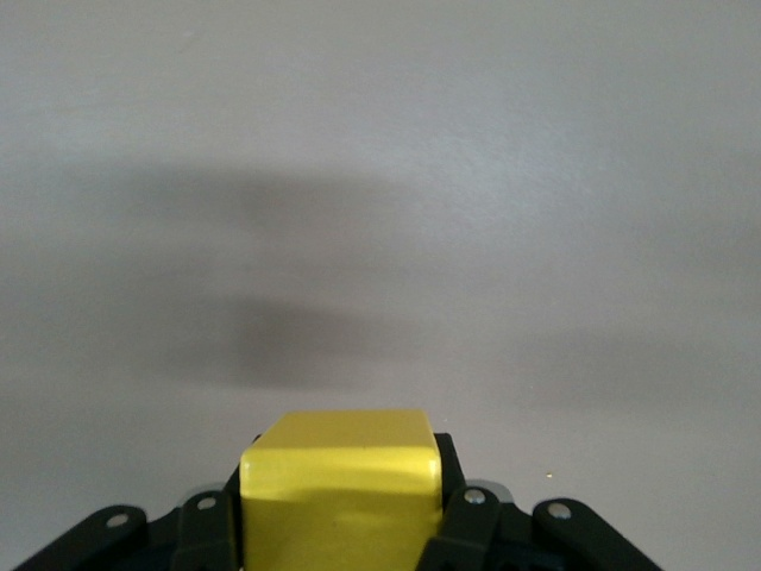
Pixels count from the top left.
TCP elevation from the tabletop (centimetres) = 14.5
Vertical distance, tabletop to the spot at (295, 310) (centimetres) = 0.0
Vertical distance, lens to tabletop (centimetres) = 29.2
